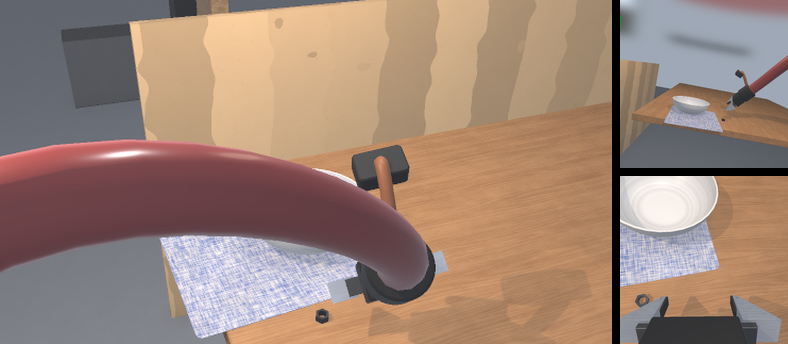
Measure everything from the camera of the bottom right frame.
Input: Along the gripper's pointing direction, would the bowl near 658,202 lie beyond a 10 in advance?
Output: No
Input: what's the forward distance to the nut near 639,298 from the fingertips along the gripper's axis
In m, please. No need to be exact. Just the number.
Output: 0.03
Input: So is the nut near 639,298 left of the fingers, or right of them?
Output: left
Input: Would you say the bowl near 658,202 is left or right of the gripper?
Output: left
